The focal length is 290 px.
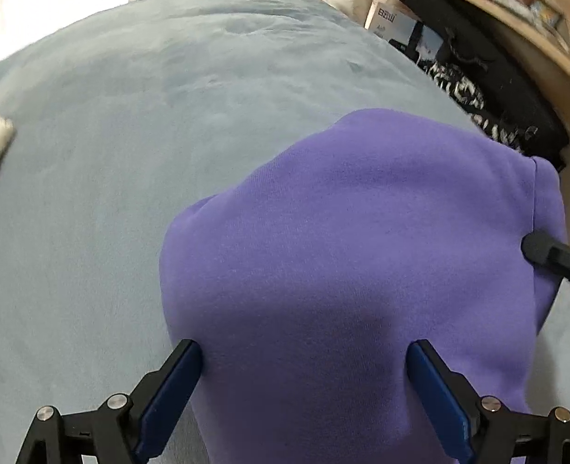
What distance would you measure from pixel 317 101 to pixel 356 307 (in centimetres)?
34.4

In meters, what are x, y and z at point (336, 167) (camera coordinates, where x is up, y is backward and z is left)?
(0.032, -0.137, -0.025)

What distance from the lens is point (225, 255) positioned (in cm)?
11.9

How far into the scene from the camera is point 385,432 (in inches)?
3.42

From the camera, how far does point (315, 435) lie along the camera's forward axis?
3.45 inches

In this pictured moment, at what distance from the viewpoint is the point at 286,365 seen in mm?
99

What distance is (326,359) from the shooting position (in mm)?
99

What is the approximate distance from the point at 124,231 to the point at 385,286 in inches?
8.71

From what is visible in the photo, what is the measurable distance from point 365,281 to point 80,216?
0.872 feet

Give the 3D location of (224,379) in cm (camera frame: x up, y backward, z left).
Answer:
(-5.6, -9.9, 2.5)

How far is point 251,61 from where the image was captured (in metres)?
0.414

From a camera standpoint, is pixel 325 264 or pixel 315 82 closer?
pixel 325 264

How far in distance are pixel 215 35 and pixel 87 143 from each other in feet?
1.121

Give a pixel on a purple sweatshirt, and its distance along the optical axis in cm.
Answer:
(349,250), 11.8 cm

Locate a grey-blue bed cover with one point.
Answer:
[117,138]

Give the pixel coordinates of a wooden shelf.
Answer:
[561,58]

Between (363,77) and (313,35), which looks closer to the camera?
(363,77)

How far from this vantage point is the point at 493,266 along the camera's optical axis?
0.127m

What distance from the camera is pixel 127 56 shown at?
399 mm

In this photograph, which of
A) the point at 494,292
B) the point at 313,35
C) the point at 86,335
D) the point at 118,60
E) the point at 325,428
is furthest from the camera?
the point at 313,35
